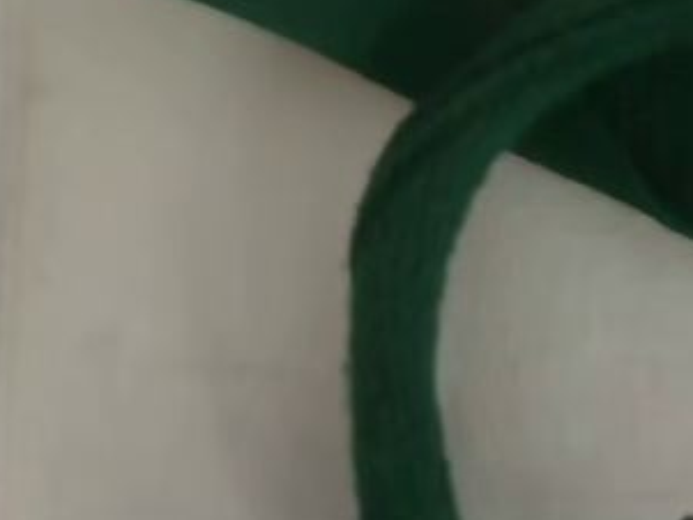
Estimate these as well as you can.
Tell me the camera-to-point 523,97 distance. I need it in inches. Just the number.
7.9
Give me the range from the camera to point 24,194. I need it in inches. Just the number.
8.9
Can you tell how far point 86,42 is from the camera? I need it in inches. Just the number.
8.7
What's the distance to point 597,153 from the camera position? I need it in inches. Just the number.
8.1
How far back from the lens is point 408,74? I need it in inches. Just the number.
8.3
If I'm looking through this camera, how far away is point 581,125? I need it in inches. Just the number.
8.0
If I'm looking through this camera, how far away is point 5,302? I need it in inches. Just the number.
9.0
